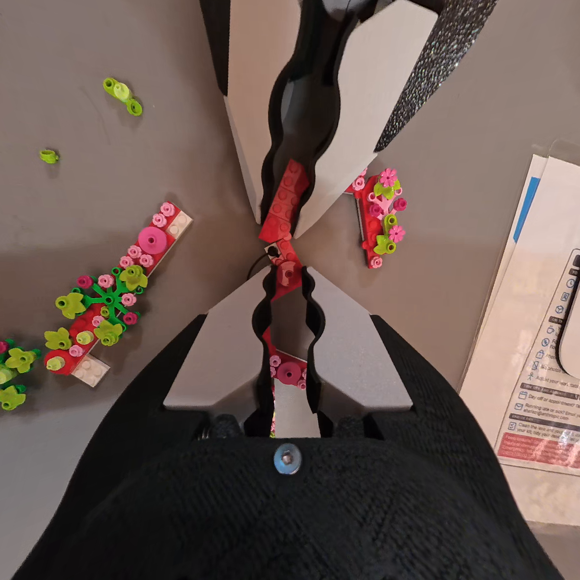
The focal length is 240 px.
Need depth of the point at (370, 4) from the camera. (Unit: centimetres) 9.2 cm.
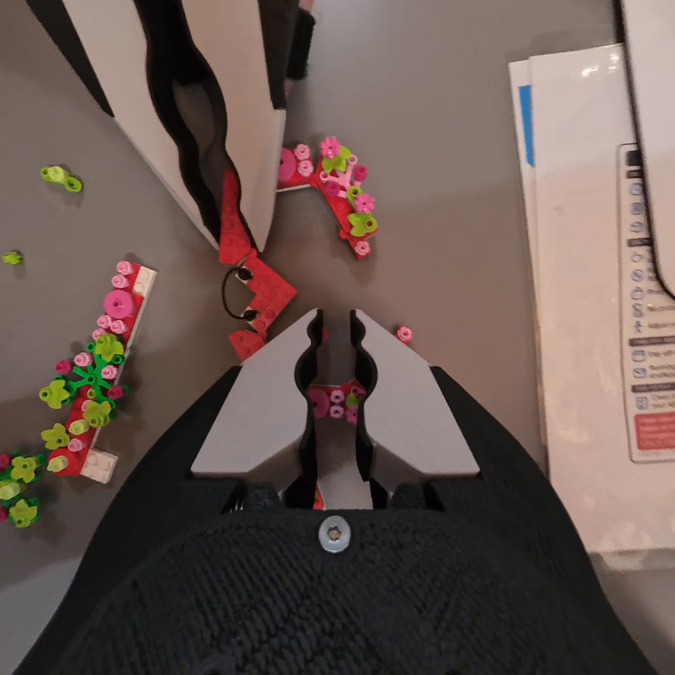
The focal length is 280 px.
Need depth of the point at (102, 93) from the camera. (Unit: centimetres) 10.9 cm.
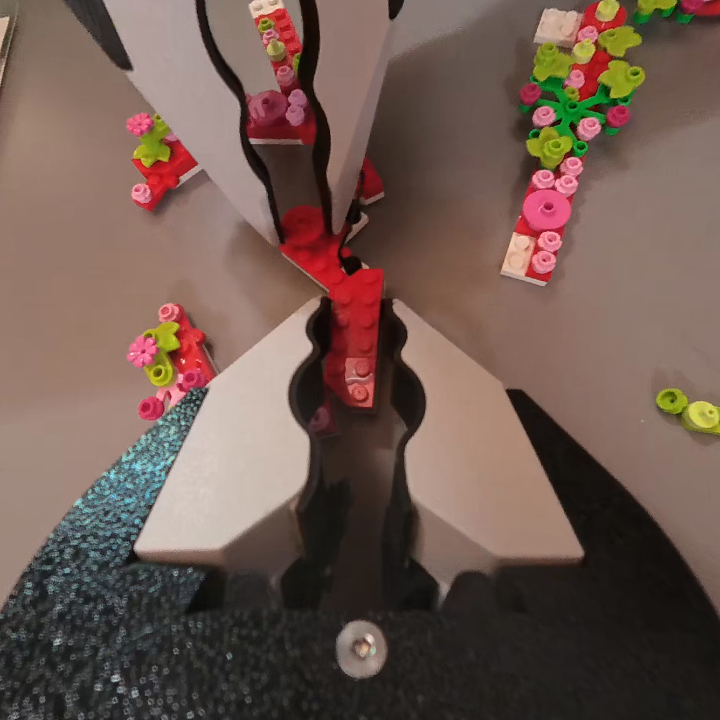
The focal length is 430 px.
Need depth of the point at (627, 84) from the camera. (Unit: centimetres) 15.5 cm.
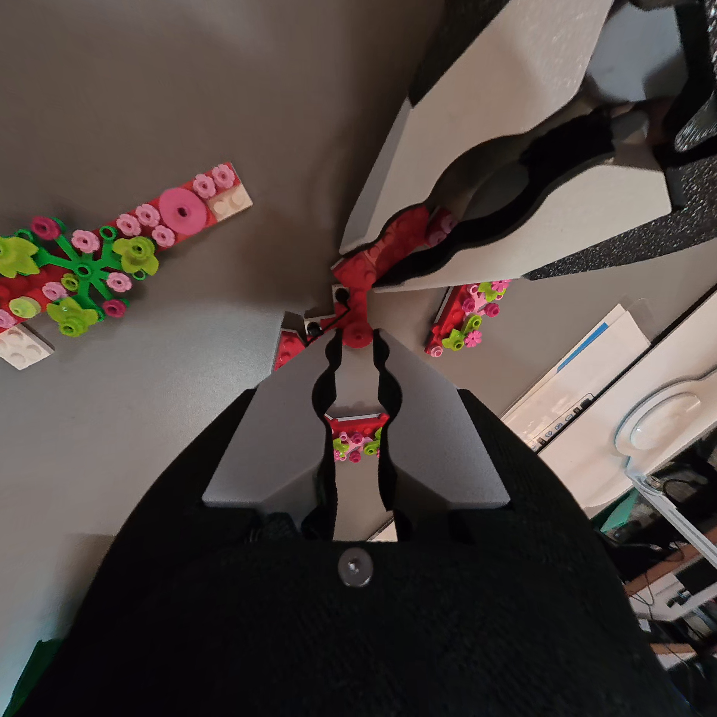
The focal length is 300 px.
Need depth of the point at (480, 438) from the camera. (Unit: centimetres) 7.8 cm.
